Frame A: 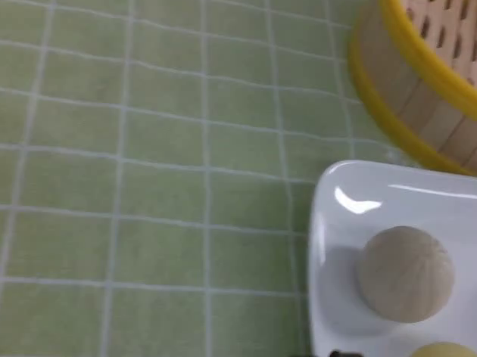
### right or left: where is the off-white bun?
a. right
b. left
a.

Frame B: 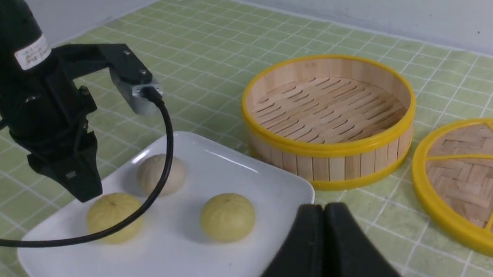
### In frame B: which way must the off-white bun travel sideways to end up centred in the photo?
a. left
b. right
b.

